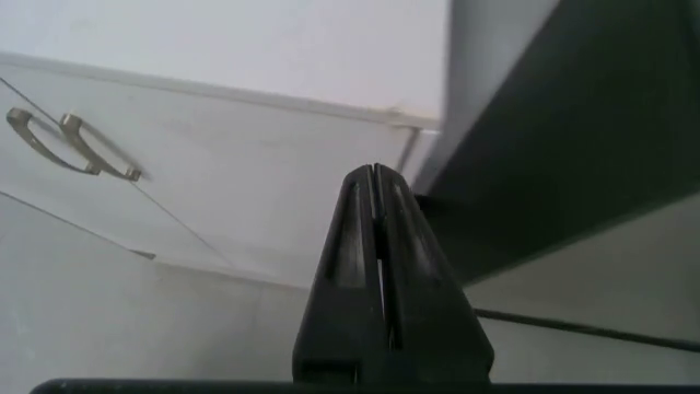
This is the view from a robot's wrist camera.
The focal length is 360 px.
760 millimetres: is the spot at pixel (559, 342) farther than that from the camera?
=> yep
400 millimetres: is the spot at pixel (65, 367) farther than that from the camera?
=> yep
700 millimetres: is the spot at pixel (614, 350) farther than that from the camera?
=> yep
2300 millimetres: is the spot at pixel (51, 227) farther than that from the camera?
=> nope
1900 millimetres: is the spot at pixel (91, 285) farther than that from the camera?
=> nope
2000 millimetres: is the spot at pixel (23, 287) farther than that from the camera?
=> nope
